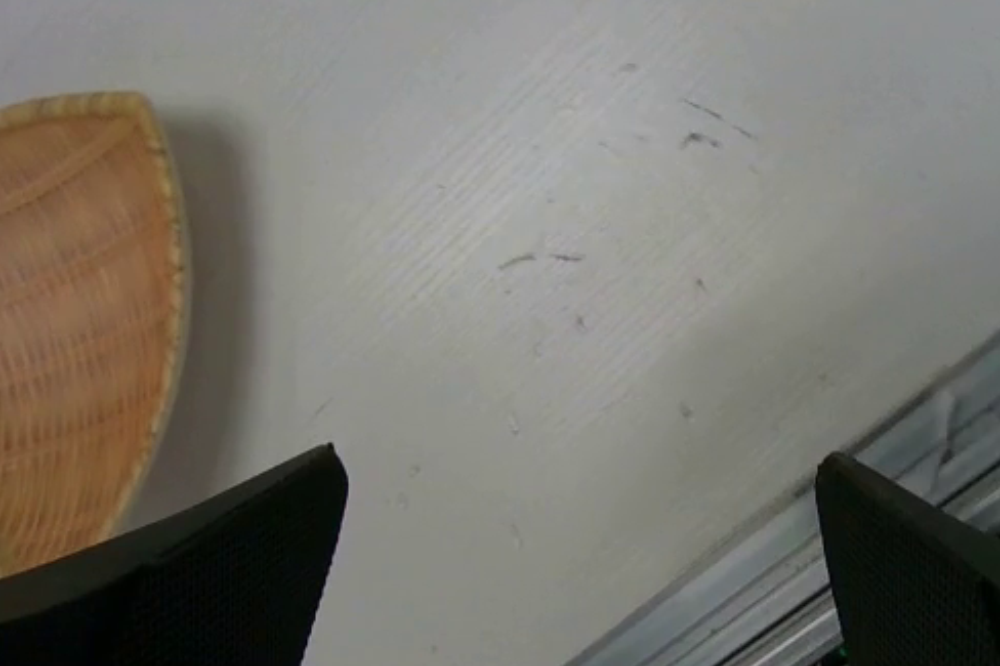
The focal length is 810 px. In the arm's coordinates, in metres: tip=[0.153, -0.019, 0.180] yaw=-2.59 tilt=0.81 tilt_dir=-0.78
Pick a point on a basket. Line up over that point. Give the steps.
Basket: pixel (70, 273)
Where the gripper would land: (702, 379)
Error right in the picture ~ -0.283 m
Error up in the picture ~ 0.040 m
Picture right, in the arm's axes = (cos(yaw), sin(yaw)) = (cos(-2.59), sin(-2.59)) = (-0.852, -0.524)
Picture up, in the arm's axes = (-sin(yaw), cos(yaw)) = (0.524, -0.852)
Move = error right * picture right + error up * picture up = -0.283 * (-0.852, -0.524) + 0.040 * (0.524, -0.852) = (0.262, 0.114) m
Target = tip + move = (0.153, -0.019) + (0.262, 0.114) = (0.415, 0.095) m
Length of the move = sqrt(0.262**2 + 0.114**2) = 0.286 m
Already lined up (within 0.02 m)? 0.286 >= 0.02, so no
